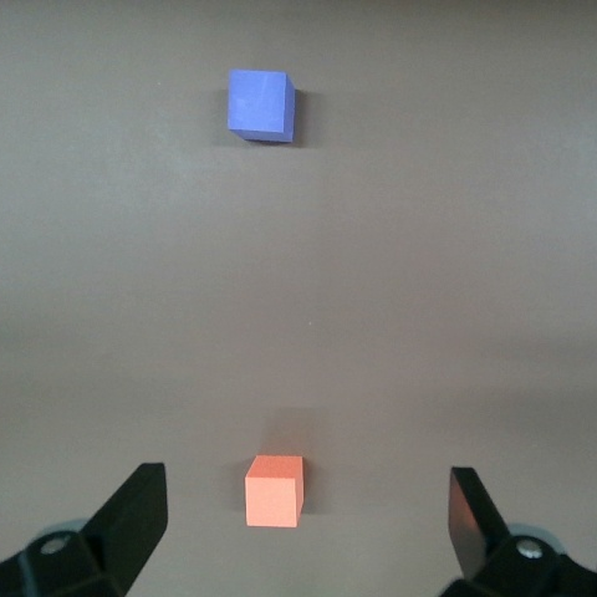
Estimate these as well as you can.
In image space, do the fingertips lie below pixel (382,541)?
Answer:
No.
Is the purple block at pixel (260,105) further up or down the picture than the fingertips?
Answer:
The purple block at pixel (260,105) is further up in the picture.
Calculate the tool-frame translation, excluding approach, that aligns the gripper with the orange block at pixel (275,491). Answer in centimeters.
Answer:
It's 6.7 cm to the left and 21.2 cm down in the gripper's frame.
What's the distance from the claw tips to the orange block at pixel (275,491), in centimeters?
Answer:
Close to 44.2 cm.
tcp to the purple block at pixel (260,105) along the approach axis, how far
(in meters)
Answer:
Still 0.361 m.
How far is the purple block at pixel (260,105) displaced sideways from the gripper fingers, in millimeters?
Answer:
That's 72 mm to the left.
